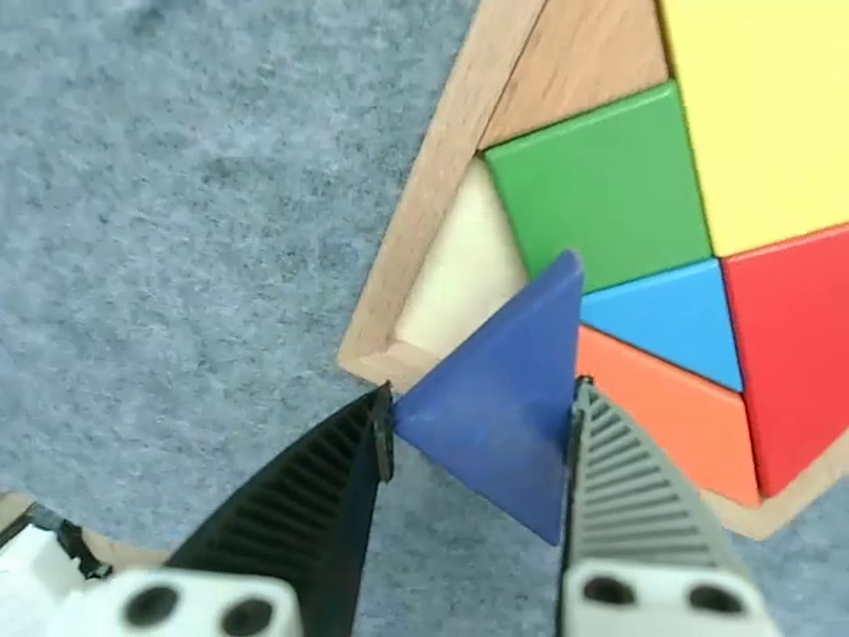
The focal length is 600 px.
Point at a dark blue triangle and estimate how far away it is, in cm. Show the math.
Position in the image: (487, 414)
Endpoints: (418, 384), (572, 398)
Apparent size = sqrt((572 - 418)^2 + (398 - 384)^2) = 155 px
Physical size ≈ 3.1 cm
Depth = focal length * physical size / apparent size = 600 * 3.1 / 155 = 12.0 cm
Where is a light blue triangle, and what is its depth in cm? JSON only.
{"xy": [670, 315], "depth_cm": 12.6}
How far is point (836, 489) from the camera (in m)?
0.152
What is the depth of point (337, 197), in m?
0.134
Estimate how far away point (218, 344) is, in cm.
15.9
